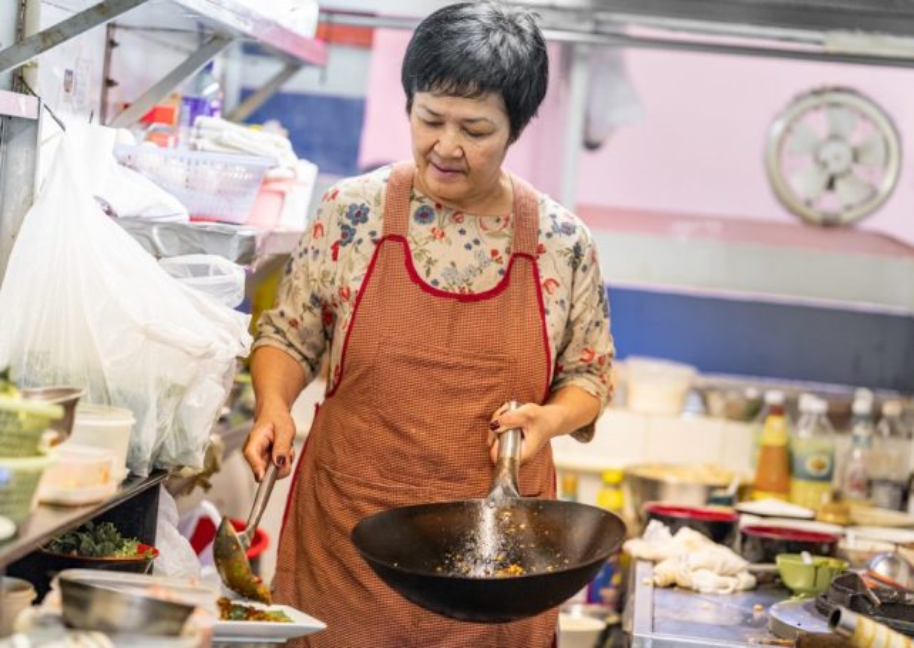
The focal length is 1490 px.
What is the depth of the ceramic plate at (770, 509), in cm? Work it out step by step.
Edges: (736, 506), (814, 511)
True size ≈ 23.0 cm
Size in pixels = √((814 − 736)² + (511 − 506)²) = 78 px
Depth = focal length × true size ÷ size in pixels = 1490 × 23.0 ÷ 78 = 439.4 cm
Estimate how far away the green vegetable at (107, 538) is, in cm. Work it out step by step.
Edges: (44, 546), (155, 549)
True size ≈ 18.5 cm
Size in pixels = √((155 − 44)² + (549 − 546)²) = 111 px
Depth = focal length × true size ÷ size in pixels = 1490 × 18.5 ÷ 111 = 248.3 cm
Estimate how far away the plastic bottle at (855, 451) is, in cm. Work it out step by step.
Edges: (863, 388), (852, 501)
True size ≈ 40.6 cm
Size in pixels = √((863 − 852)² + (501 − 388)²) = 114 px
Depth = focal length × true size ÷ size in pixels = 1490 × 40.6 ÷ 114 = 530.6 cm
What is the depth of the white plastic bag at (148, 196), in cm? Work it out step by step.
Edges: (106, 177), (188, 221)
True size ≈ 18.4 cm
Size in pixels = √((188 − 106)² + (221 − 177)²) = 93 px
Depth = focal length × true size ÷ size in pixels = 1490 × 18.4 ÷ 93 = 294.8 cm
